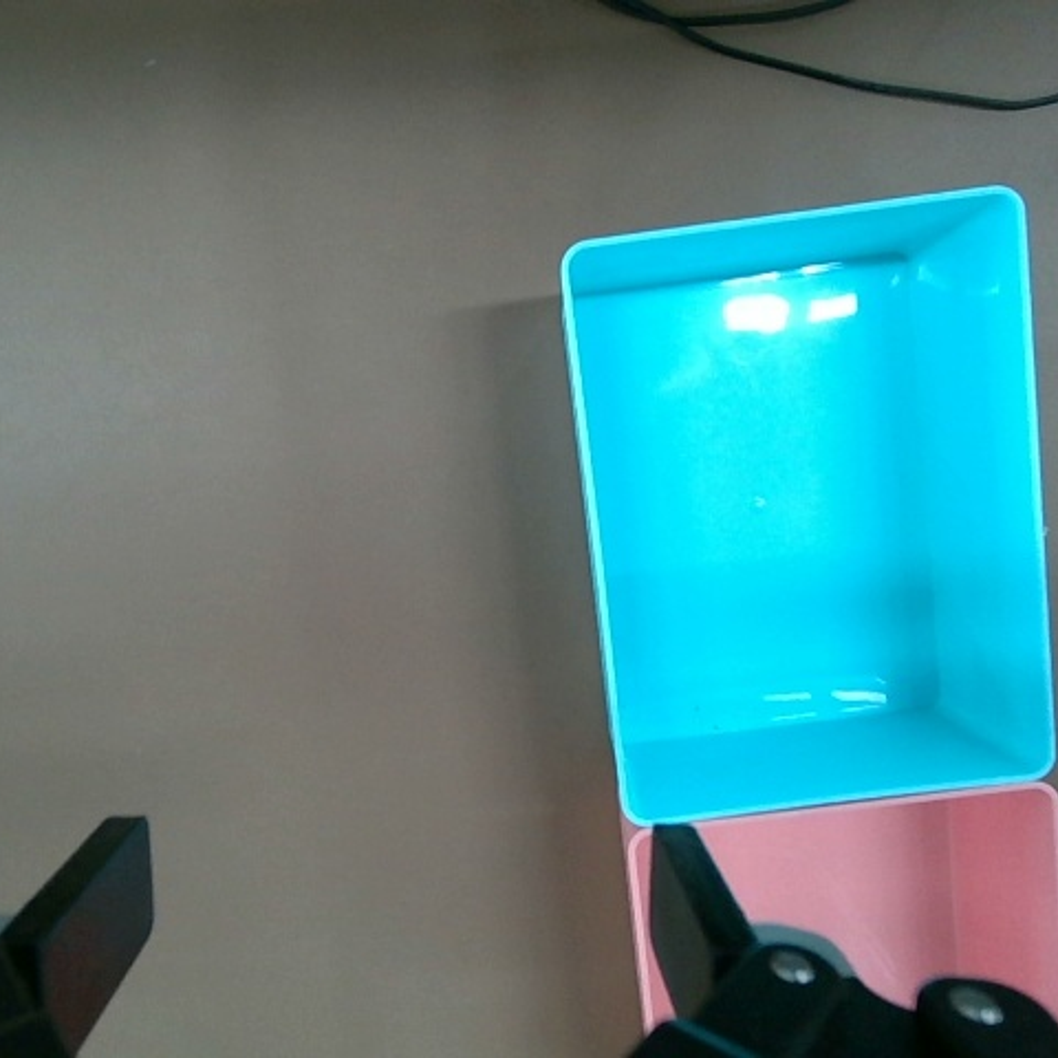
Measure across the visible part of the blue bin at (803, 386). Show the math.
Real span ≈ 32.1 cm
Edges: (788, 215), (854, 799)
Span in the image = √((854 − 788)² + (799 − 215)²) = 588 px
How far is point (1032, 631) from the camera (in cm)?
46.0
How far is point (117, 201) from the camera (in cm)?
53.9
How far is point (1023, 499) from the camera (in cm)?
45.5
